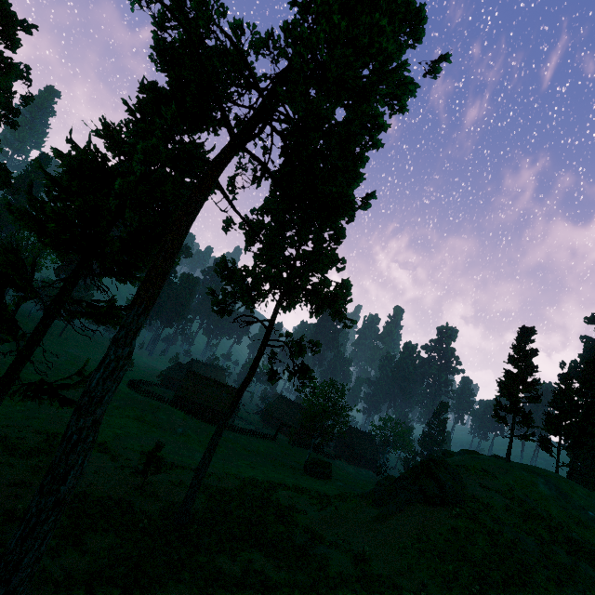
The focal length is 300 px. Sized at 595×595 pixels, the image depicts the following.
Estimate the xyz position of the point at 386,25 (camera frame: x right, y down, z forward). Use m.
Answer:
(3.87, -11.85, 12.97)

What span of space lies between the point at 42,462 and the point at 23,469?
1.65m

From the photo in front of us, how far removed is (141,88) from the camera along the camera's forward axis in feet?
66.5

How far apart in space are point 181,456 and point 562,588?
3334 cm

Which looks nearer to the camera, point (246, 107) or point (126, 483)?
point (246, 107)

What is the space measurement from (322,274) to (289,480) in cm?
2892

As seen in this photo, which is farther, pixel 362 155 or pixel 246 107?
pixel 246 107

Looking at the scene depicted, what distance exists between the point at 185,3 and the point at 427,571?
1329 inches

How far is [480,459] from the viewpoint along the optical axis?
108 ft

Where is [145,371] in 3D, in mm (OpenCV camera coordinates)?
(-39693, 19300, 77688)

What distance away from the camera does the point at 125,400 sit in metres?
45.0

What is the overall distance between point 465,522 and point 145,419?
3956cm

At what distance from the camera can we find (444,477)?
2350 centimetres

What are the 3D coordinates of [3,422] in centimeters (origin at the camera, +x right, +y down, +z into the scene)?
(-2704, 1149, 2734)

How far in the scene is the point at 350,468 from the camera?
68.8 metres

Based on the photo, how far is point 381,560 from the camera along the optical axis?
18812 mm

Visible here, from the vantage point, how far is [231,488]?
29.5 metres

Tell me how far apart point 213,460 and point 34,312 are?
72.5m

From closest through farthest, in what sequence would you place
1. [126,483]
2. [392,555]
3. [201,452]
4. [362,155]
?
[362,155] → [392,555] → [126,483] → [201,452]

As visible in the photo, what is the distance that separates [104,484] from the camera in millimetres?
22250

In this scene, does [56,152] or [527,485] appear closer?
[56,152]

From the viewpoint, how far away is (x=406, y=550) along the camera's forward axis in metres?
19.1

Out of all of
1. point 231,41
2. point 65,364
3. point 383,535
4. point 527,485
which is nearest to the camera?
point 231,41
